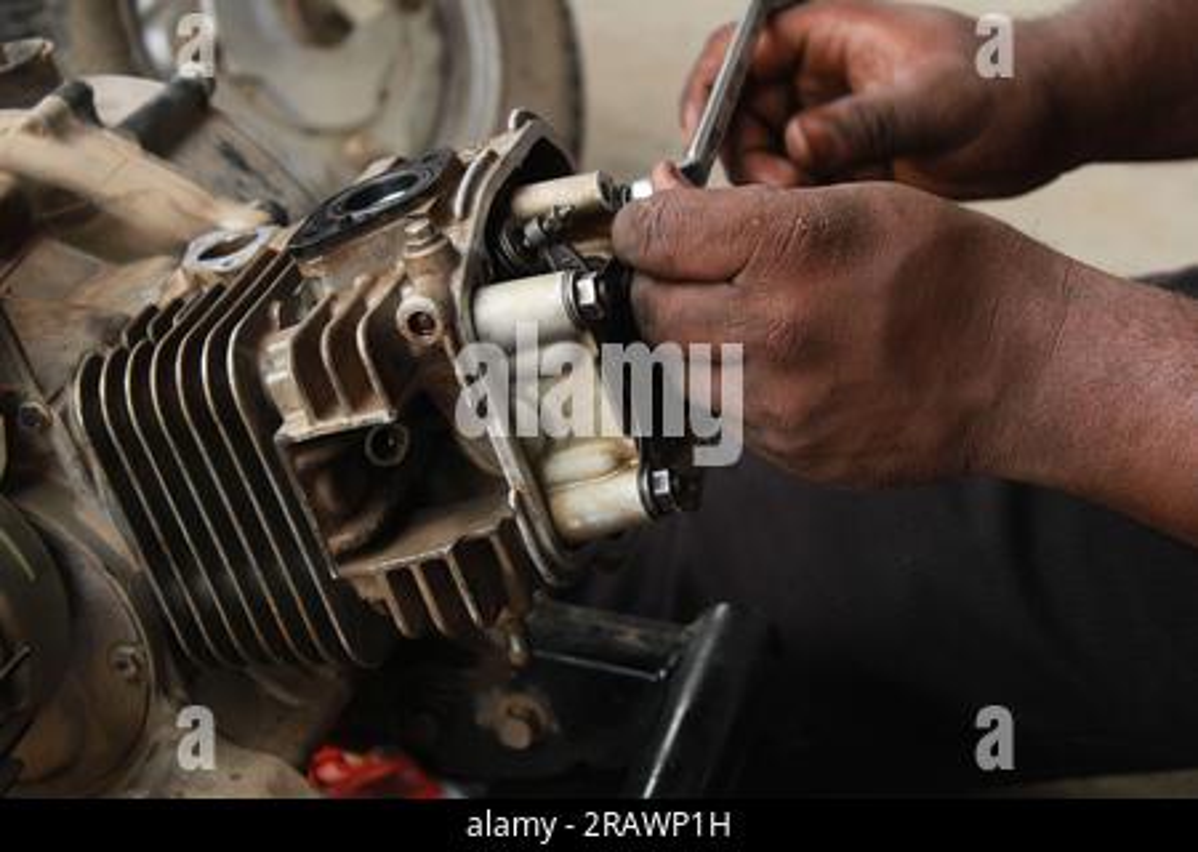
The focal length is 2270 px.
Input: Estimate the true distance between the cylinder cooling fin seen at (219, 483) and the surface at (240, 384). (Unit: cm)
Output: 3.7
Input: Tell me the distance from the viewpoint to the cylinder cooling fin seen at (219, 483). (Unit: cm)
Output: 72.5
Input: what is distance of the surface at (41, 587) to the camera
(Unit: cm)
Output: 76.0
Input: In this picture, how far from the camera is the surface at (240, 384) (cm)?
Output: 70.7
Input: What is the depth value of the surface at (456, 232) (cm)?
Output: 69.0
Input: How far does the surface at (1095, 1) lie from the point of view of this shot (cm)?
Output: 96.0
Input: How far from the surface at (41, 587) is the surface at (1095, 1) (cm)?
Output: 50.1
